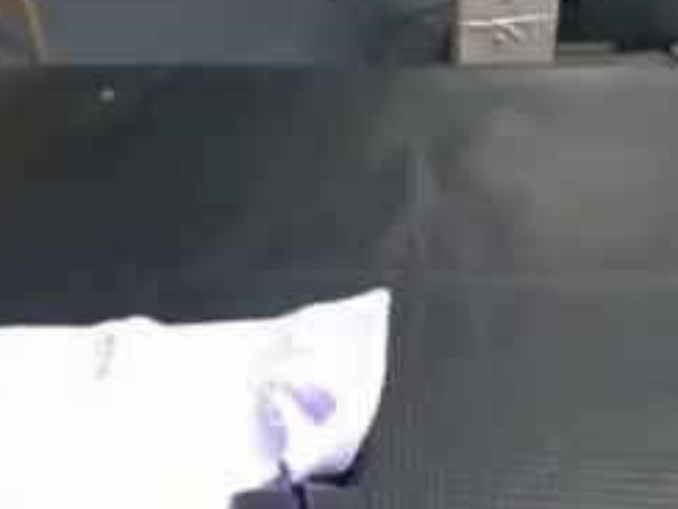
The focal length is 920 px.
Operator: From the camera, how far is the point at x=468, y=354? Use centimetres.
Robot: Approx. 26.1cm
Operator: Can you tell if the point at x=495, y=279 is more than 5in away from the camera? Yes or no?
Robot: Yes
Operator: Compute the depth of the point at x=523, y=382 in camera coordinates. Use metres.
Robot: Approx. 0.252m
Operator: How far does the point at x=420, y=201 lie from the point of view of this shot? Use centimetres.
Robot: Approx. 31.3cm
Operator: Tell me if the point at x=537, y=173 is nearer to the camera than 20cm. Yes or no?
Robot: No
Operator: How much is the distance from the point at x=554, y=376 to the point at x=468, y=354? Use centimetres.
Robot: Approx. 2.4cm
